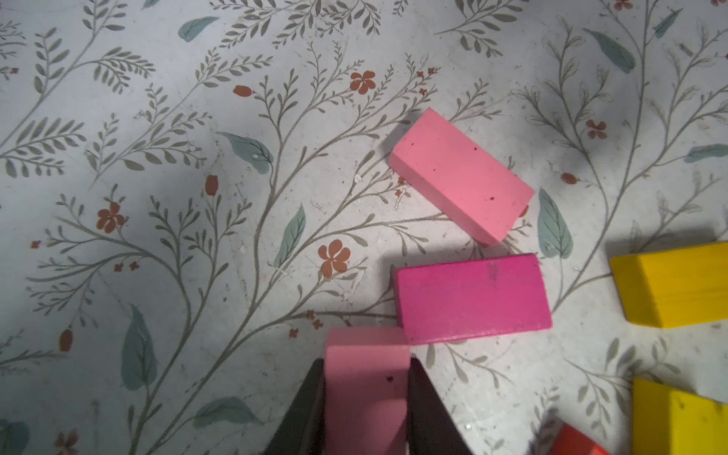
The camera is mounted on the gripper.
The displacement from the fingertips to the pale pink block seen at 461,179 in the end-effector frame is 43mm right, 55mm up and 47mm forward.
